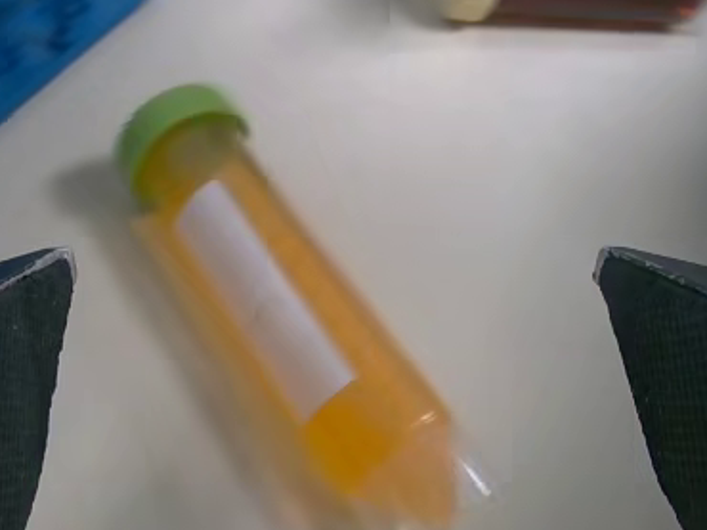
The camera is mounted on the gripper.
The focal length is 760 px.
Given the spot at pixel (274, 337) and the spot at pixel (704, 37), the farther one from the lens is the spot at pixel (704, 37).
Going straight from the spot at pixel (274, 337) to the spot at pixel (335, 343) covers 1.3 centimetres.
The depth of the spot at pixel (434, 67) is 25.3 centimetres.
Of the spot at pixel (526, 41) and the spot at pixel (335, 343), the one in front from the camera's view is the spot at pixel (335, 343).
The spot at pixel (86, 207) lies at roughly 19.1 centimetres from the camera.
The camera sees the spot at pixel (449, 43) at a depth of 26.3 centimetres.
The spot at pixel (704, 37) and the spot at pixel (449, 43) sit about 10.3 centimetres from each other.
